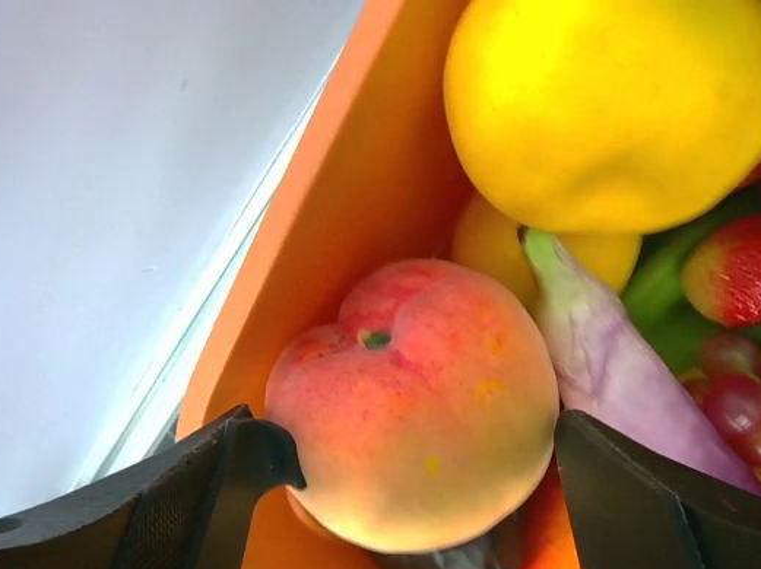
Edge to edge, the peach spans 74 mm.
The distance of the peach located at (417,401) from the yellow fruit located at (615,115) is about 74 mm.
